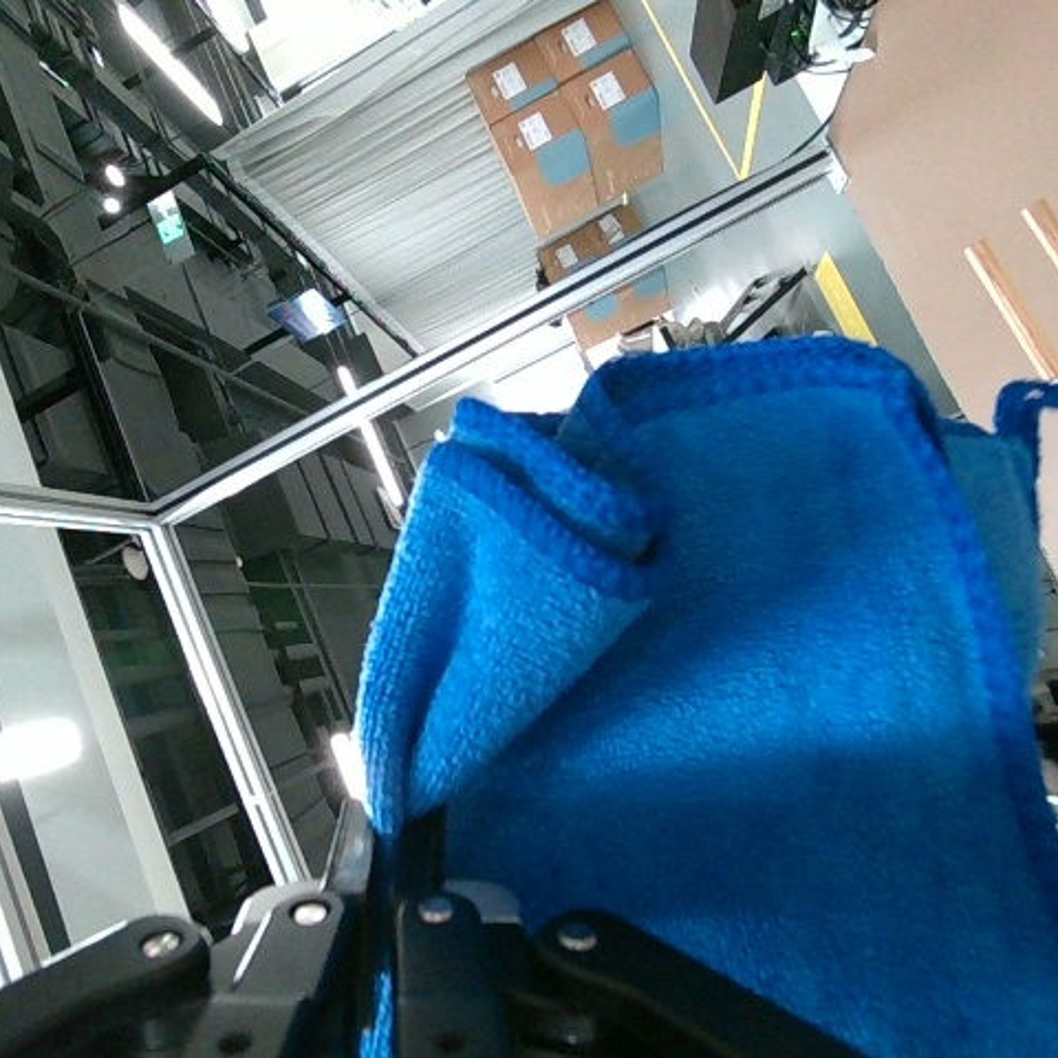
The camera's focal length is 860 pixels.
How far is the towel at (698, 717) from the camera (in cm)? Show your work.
Real size: about 11.1 cm
Edge pixels: (361, 743), (1027, 693)
Apparent size = sqrt((1027 - 361)^2 + (743 - 693)^2) = 668 px
Depth = focal length * real size / apparent size = 860 * 11.1 / 668 = 14.3 cm
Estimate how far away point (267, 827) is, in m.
1.42
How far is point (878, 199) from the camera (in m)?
1.09
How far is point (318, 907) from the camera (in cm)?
11.8
